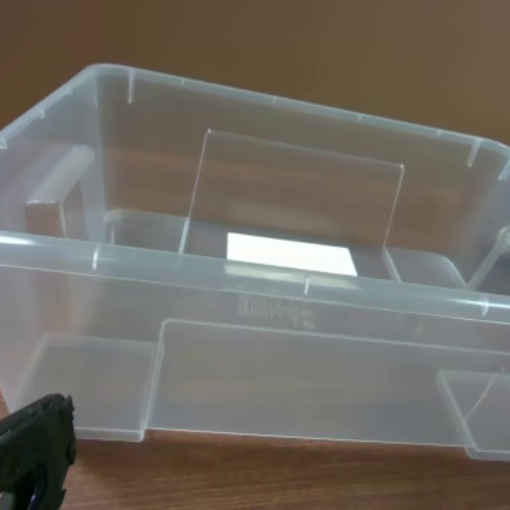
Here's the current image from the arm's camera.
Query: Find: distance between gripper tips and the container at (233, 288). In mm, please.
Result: 87 millimetres
